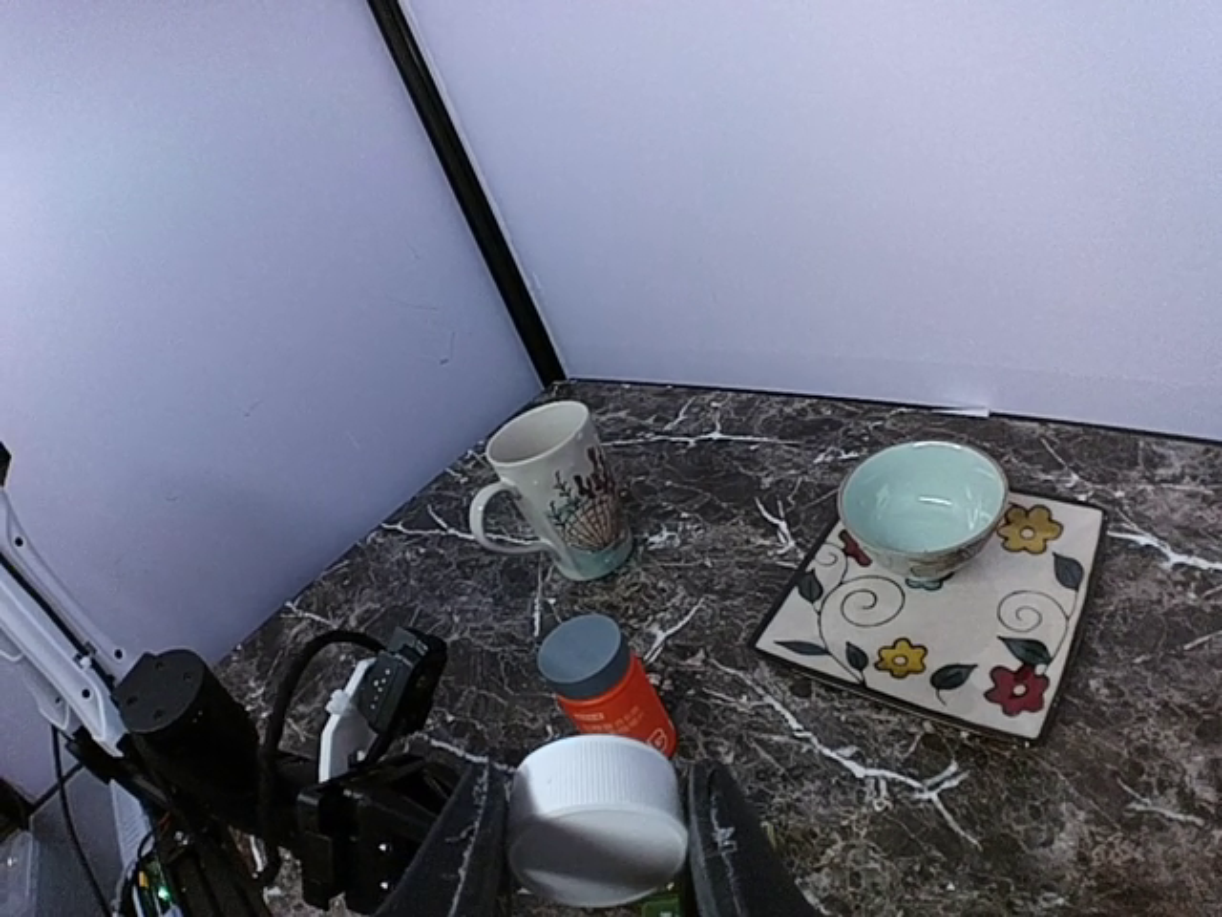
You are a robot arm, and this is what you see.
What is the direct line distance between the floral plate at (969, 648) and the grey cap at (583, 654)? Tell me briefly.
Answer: Roughly 0.244 m in a straight line.
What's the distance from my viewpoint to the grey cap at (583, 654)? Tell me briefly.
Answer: The camera is 0.353 m from the grey cap at (583, 654).
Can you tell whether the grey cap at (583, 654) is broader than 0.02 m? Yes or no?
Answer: Yes.
